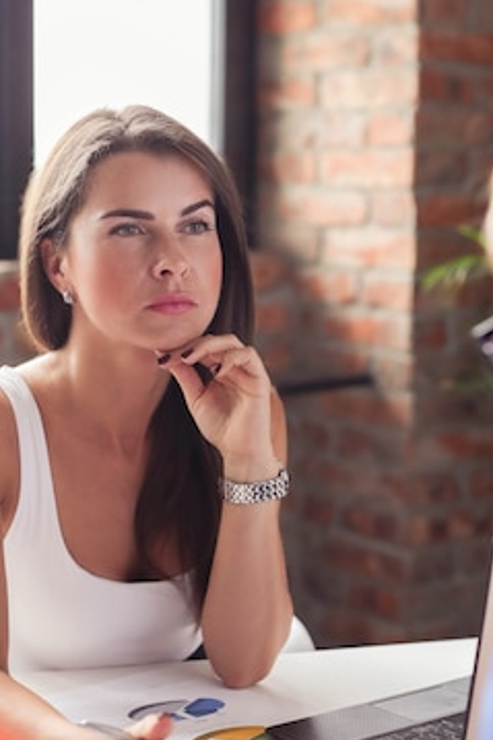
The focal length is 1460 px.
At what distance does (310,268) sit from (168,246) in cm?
161

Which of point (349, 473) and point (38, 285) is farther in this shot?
point (349, 473)

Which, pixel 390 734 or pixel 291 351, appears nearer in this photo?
pixel 390 734

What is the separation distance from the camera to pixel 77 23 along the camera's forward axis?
310 centimetres

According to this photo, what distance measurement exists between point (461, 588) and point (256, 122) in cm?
115

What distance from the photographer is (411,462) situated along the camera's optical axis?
305 centimetres

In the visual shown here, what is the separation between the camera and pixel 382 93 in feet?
9.90

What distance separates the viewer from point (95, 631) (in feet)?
5.36

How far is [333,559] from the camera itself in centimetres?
323

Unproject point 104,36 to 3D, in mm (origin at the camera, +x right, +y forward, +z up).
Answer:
(-306, 3132, 717)

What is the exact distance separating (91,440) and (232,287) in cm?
25

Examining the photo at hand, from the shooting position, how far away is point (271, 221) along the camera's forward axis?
10.9ft

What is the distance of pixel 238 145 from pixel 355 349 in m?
0.57

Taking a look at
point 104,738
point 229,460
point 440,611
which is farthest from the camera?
point 440,611

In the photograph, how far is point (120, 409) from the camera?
179cm

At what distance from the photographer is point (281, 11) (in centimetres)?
326

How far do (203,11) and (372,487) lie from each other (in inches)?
44.6

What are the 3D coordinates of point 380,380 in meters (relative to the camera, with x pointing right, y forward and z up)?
(0.28, 3.09, -0.02)

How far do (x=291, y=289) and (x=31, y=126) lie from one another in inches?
26.9

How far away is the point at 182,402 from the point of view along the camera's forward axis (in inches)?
72.2

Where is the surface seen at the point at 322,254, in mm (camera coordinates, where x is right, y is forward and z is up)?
(166, 3197, 252)

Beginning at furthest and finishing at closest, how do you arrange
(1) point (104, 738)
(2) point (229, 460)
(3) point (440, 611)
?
(3) point (440, 611), (2) point (229, 460), (1) point (104, 738)
